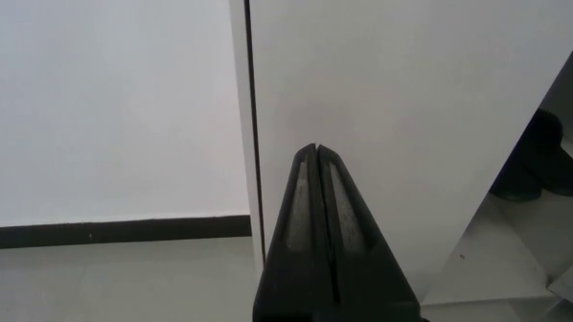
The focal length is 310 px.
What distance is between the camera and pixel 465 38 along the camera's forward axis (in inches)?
8.07

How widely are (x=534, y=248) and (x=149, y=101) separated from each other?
71.3 centimetres

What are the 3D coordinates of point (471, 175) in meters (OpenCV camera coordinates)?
(0.174, 0.014, 0.291)

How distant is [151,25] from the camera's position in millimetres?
446

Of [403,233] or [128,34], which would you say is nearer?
[403,233]

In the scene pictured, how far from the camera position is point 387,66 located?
0.211 m

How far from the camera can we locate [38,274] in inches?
26.14

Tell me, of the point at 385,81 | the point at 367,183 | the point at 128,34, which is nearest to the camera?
the point at 385,81

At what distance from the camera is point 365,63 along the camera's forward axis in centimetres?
20.7

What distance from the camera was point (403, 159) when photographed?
26.7cm

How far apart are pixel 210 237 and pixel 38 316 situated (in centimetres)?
35.1

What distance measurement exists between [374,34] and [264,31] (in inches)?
2.67

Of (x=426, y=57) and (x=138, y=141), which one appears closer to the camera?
(x=426, y=57)

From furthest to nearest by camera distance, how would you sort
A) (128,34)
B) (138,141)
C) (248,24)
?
(138,141), (128,34), (248,24)

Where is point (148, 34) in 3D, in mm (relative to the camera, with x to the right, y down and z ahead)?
(-196, -180, 454)

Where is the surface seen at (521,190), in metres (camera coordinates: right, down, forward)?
(0.283, 0.035, 0.370)

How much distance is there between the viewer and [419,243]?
1.165 feet

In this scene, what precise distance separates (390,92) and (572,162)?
35.8 cm

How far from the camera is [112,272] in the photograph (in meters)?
0.665

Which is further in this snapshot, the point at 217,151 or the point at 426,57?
the point at 217,151

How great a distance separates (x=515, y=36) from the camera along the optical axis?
0.684 feet

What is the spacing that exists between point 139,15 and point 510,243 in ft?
2.373

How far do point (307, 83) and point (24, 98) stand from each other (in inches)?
20.53
